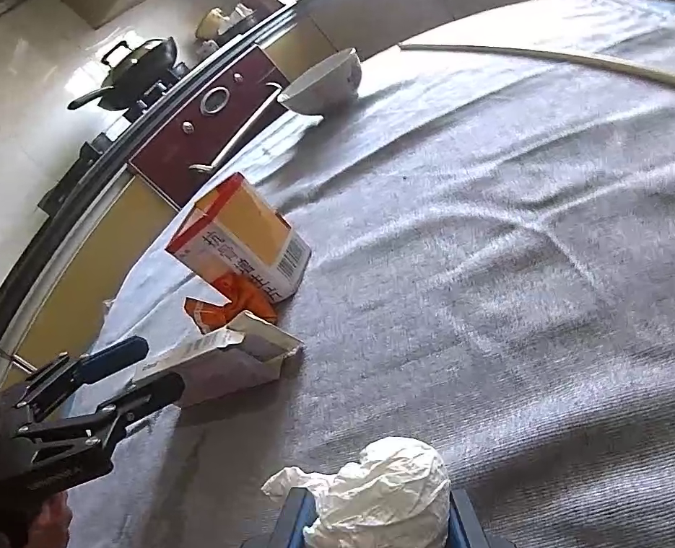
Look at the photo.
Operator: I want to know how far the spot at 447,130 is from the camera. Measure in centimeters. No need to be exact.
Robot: Looks like 33cm.
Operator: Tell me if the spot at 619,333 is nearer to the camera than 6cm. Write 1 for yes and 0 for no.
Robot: 0
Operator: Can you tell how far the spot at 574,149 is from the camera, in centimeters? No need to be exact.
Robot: Its depth is about 23cm.
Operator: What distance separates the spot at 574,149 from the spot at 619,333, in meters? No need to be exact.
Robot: roughly 0.13m
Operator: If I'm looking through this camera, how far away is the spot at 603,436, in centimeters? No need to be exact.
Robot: It's about 12cm away.
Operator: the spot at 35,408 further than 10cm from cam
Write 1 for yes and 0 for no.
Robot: 1
